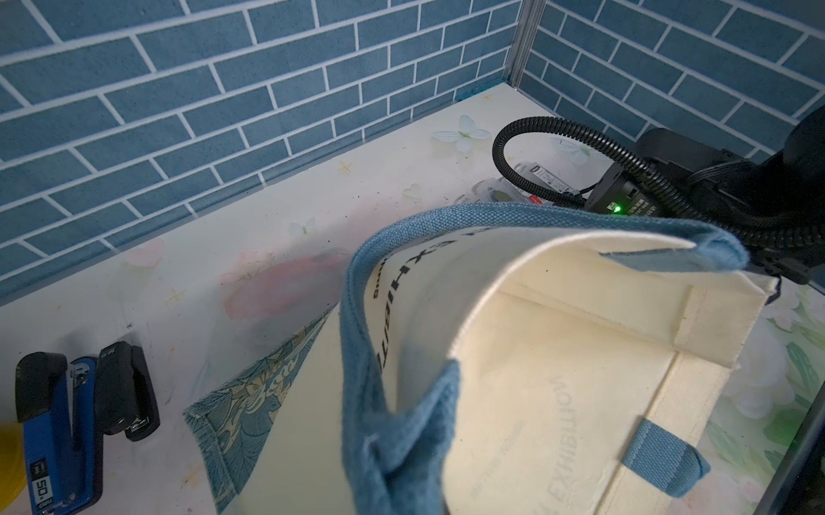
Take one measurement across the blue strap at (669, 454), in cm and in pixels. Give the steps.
Physical size ≈ 3.4 cm
Opposite edges: (651, 484), (680, 438)
Size in pixels = √((680 - 651)² + (484 - 438)²) = 54 px
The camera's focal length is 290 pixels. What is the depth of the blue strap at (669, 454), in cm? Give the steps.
Depth = focal length · physical size / size in pixels = 290 · 3.4 / 54 = 18.3 cm
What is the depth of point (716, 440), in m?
0.340
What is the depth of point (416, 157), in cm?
55.3
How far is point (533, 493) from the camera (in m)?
0.198
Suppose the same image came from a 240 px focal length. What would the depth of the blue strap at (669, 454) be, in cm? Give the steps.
Depth = focal length · physical size / size in pixels = 240 · 3.4 / 54 = 15.1 cm
